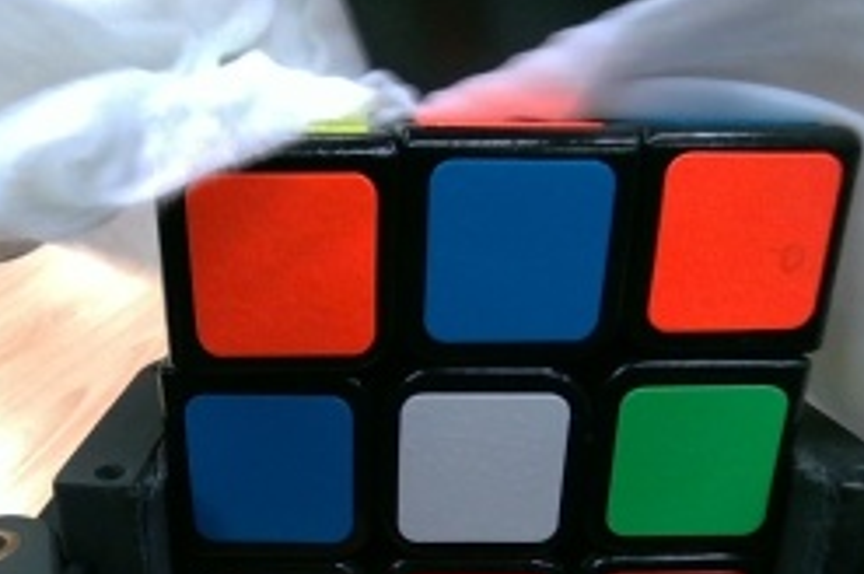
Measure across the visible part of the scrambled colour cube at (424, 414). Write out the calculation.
True span: about 6.2 cm
Edges: (169, 414), (795, 414)
Span in pixels = 795 - 169 = 626 px
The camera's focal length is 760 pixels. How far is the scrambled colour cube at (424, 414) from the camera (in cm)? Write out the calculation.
Depth = focal length * true span / span in pixels = 760 * 6.2 / 626 = 7.5 cm
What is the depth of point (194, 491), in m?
0.08
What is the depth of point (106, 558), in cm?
7.2
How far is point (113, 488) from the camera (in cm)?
7.0
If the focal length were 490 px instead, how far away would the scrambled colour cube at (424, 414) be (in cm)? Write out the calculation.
Depth = focal length * true span / span in pixels = 490 * 6.2 / 626 = 4.9 cm
